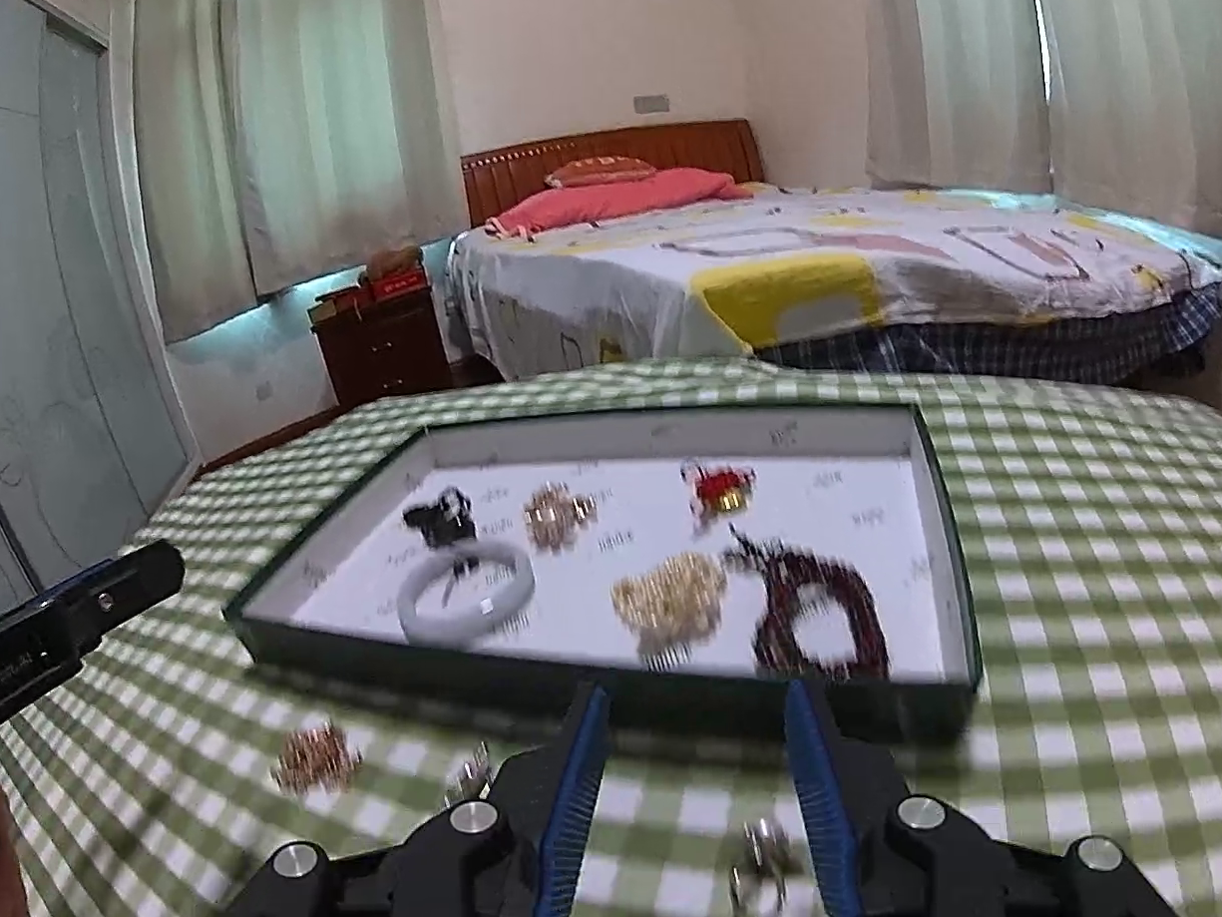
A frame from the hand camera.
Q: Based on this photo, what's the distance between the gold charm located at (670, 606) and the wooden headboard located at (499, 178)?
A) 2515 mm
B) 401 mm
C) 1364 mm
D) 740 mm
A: A
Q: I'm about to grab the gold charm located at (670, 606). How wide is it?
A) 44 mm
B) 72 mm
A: A
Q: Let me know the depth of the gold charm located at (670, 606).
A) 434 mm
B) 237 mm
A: B
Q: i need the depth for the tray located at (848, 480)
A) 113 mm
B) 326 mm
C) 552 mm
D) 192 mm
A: B
